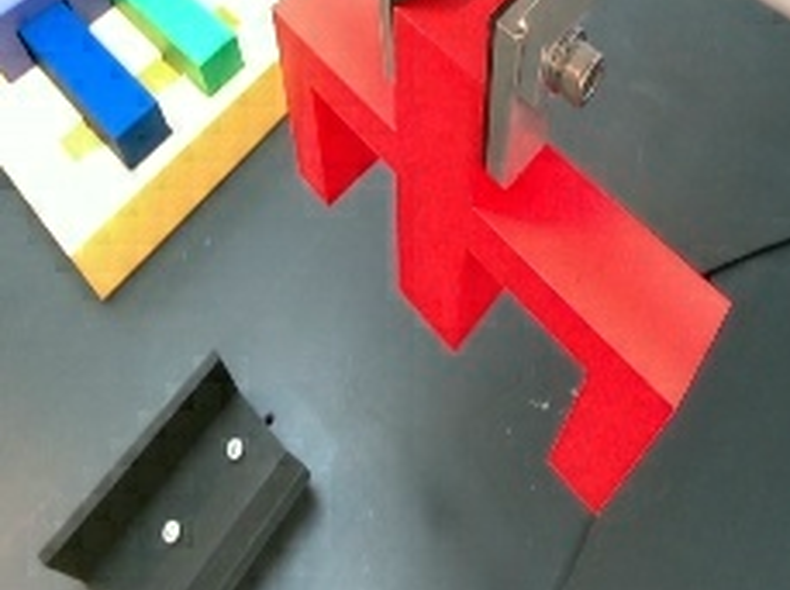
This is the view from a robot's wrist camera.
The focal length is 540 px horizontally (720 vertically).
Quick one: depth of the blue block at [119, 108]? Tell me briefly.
Depth: 15.3 in.
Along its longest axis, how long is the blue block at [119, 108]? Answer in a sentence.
It measures roughly 5.5 in.
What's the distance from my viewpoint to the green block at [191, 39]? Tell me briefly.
Depth: 16.6 in.
